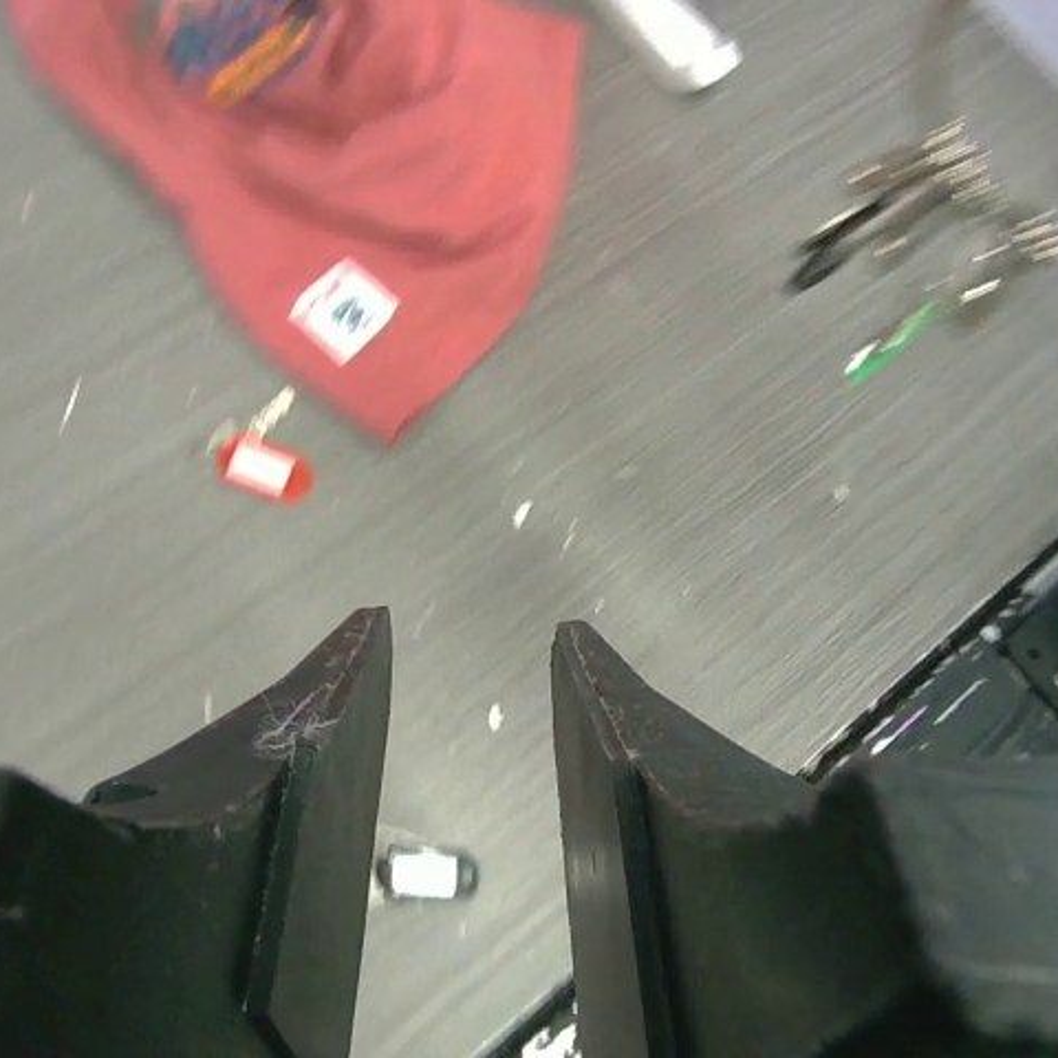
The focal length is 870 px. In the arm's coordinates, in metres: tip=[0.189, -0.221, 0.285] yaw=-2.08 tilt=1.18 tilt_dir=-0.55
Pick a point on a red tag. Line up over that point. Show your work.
Red tag: pixel (252, 463)
Where the gripper would land: (400, 733)
Offset right in the picture ≈ -0.081 m
Offset up in the picture ≈ 0.132 m
Picture right, in the arm's axes = (cos(yaw), sin(yaw)) = (cos(-2.08), sin(-2.08)) = (-0.487, -0.873)
Picture up, in the arm's axes = (-sin(yaw), cos(yaw)) = (0.873, -0.487)
Move = offset right · picture right + offset up · picture up = -0.081 · (-0.487, -0.873) + 0.132 · (0.873, -0.487) = (0.155, 0.006) m
New position = tip + move = (0.189, -0.221) + (0.155, 0.006) = (0.344, -0.215) m
Length of the move = √(0.155² + 0.006²) = 0.155 m
Lined up before moving (within 0.02 m)? 0.155 ≥ 0.02, so no
